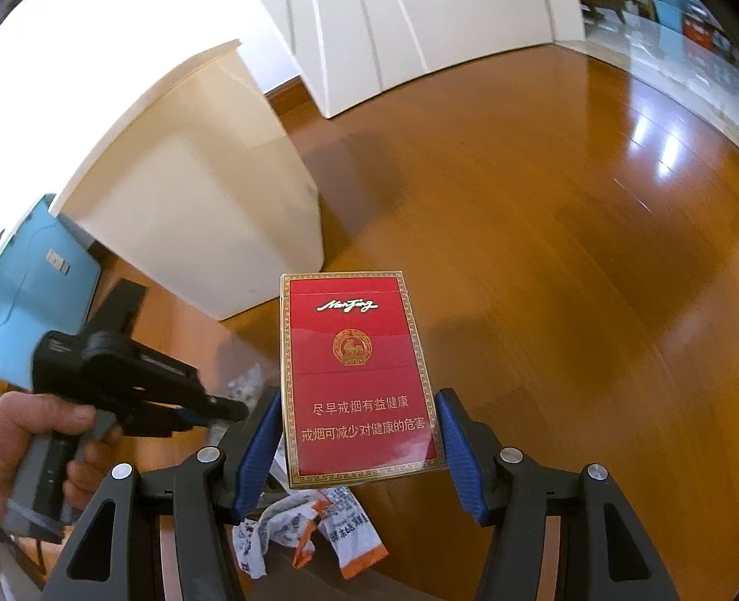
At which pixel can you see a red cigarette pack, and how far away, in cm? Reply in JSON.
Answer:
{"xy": [358, 374], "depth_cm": 11.1}

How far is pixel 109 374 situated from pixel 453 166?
420 millimetres

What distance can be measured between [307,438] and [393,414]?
32 mm

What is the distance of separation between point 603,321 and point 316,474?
24.1 cm

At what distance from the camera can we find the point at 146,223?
20.7 cm

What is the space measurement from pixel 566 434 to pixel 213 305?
365mm

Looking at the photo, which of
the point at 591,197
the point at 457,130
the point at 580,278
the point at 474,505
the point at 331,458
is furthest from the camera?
the point at 457,130

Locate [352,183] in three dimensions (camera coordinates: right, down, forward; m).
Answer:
(-0.023, -0.167, 0.417)

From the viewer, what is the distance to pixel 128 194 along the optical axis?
17.9 cm

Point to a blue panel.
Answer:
[32,294]

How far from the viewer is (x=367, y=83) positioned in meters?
0.550

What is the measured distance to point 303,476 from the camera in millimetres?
90

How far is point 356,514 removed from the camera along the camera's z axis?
0.183 meters

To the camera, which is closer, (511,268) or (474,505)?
(474,505)

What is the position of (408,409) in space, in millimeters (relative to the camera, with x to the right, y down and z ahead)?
(14, 39, 107)

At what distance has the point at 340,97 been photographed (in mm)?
555

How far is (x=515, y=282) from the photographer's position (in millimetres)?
248

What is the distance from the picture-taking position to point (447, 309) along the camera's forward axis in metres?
0.261

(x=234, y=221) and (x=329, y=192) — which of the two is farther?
(x=329, y=192)
